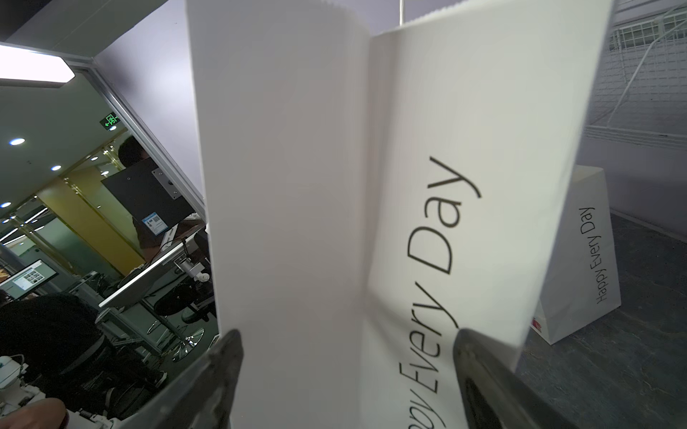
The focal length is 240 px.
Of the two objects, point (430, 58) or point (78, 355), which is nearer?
point (430, 58)

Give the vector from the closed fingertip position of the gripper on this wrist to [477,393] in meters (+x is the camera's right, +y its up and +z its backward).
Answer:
(0.041, -0.004, 0.018)

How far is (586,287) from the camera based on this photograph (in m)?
0.404

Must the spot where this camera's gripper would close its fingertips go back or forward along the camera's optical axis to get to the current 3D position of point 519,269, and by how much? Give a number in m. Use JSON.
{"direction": "back", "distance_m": 0.022}

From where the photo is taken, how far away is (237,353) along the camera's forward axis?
0.316ft

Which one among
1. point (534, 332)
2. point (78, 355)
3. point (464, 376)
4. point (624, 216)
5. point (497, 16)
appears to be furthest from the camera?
point (78, 355)

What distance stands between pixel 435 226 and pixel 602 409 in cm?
51.0

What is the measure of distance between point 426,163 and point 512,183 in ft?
0.084

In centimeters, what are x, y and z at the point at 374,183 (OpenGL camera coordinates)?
(1.2, 1.0, -10.0)

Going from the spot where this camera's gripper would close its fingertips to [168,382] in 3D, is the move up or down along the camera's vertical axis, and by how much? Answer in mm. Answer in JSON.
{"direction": "down", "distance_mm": 1564}

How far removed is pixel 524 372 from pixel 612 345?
5.58 inches

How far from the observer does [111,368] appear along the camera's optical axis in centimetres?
220.6

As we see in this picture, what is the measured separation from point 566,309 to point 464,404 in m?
0.483

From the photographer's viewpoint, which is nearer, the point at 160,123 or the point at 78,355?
the point at 160,123

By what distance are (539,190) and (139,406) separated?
3.314 m

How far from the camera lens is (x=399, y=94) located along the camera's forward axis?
0.277 feet

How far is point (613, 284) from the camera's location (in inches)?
16.15

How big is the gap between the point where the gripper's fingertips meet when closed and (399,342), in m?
0.027

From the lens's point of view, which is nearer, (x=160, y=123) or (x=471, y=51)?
(x=471, y=51)

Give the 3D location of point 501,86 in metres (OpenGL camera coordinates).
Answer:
(0.041, 0.030, -0.064)

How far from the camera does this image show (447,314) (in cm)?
8.9

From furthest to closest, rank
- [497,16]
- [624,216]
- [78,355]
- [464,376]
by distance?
1. [78,355]
2. [624,216]
3. [464,376]
4. [497,16]

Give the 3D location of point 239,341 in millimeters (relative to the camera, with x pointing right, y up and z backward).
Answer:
(-43, -50, -98)

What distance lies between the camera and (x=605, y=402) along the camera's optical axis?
13.96 inches

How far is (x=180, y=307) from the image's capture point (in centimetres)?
144.8

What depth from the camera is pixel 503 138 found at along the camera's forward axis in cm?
6.6

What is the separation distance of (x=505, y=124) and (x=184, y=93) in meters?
0.855
